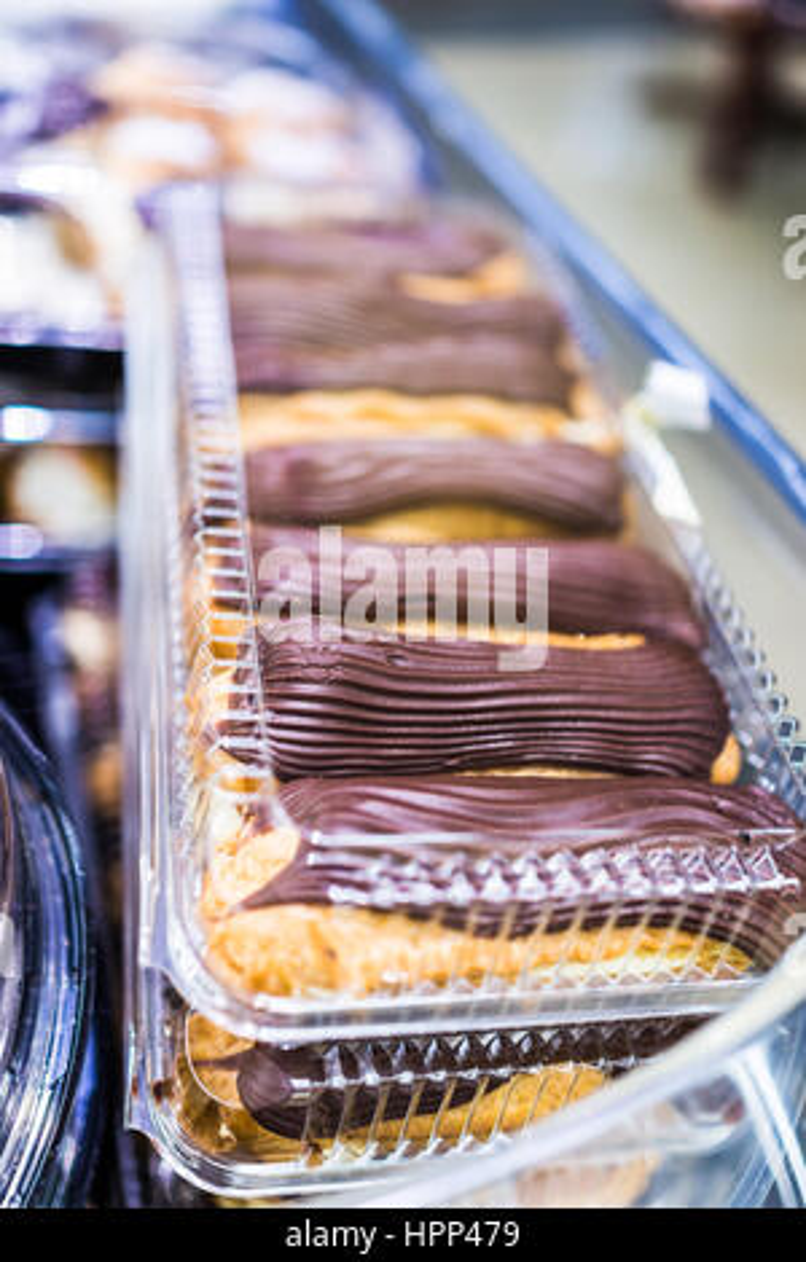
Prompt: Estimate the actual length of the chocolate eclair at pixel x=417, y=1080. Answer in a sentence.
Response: Measured along its longest side, the chocolate eclair at pixel x=417, y=1080 is about 0.115 m.

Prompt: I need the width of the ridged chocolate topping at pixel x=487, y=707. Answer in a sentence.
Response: Side to side, the width of the ridged chocolate topping at pixel x=487, y=707 is about 0.032 m.

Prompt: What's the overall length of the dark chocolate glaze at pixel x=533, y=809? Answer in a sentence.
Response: Measured end to end, the dark chocolate glaze at pixel x=533, y=809 is approximately 0.123 m.

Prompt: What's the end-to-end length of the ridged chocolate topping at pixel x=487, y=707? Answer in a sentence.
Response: A ruler laid along the ridged chocolate topping at pixel x=487, y=707 would read about 0.128 m.

